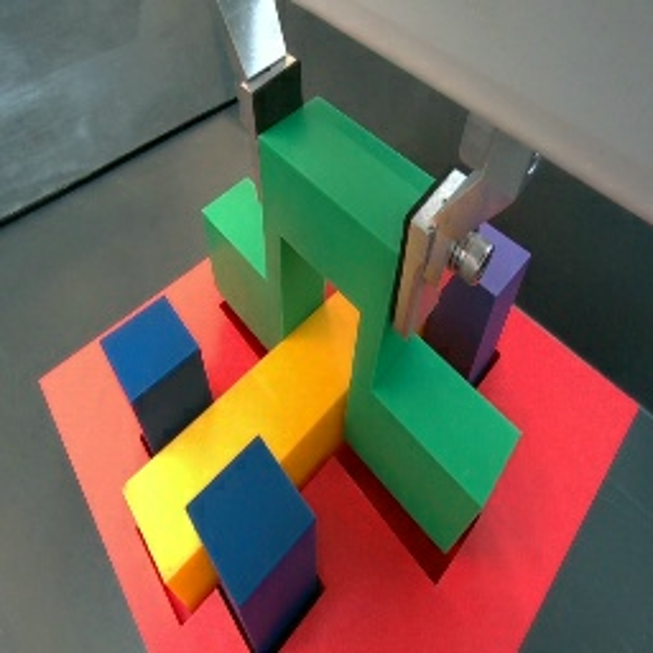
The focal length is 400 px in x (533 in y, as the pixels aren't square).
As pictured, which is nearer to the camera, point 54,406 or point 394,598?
point 394,598

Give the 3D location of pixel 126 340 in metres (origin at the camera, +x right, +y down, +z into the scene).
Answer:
(-0.078, 0.004, 0.160)

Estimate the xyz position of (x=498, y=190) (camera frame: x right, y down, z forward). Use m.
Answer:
(0.041, -0.023, 0.091)

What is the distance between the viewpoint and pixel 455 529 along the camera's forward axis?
151 mm

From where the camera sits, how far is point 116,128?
41.3cm

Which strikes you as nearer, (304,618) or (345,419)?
(304,618)

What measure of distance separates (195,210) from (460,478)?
0.316 m

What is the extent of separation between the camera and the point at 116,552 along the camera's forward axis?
0.173m

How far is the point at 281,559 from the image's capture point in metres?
0.119

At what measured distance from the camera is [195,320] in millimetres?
238

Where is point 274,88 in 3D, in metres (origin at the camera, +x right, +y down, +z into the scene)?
(-0.015, -0.059, 0.132)

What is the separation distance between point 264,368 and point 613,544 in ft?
0.694

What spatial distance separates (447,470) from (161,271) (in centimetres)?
27.6

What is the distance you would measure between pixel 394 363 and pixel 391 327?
0.026 m

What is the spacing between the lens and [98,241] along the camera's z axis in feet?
1.171

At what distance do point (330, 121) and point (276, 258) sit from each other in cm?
4.6

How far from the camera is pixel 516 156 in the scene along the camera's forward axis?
0.275 feet

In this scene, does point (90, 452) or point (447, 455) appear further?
point (90, 452)

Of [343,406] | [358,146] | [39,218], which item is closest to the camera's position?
[358,146]

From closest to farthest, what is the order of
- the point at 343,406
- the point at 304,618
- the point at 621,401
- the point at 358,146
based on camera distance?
the point at 358,146
the point at 304,618
the point at 343,406
the point at 621,401

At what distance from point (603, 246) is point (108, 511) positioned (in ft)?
1.022

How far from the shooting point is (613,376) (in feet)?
0.903

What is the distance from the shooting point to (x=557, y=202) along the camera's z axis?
0.273m
